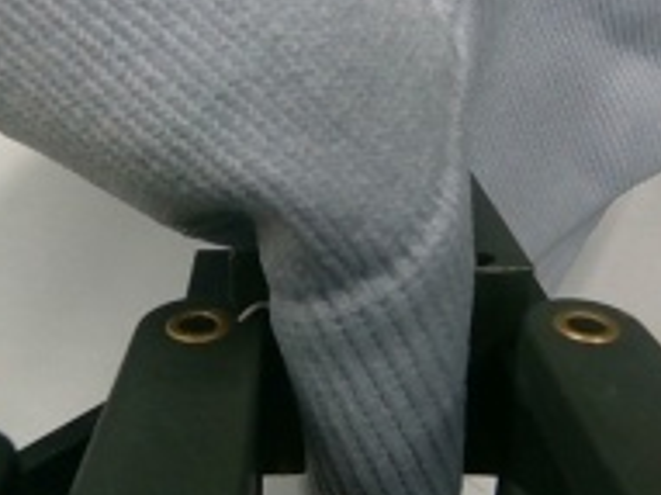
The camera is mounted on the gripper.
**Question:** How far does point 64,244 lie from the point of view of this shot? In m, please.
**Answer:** It's roughly 0.219 metres from the lens.

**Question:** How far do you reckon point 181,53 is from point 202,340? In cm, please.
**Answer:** It's about 2.9 centimetres.

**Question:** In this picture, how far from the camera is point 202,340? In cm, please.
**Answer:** Approximately 7.6 centimetres.

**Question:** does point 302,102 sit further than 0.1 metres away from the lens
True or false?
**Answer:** False.

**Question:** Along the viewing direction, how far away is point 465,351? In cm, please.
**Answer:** Roughly 8.3 centimetres.

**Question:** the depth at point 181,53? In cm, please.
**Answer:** The camera is 6.4 centimetres from point 181,53.

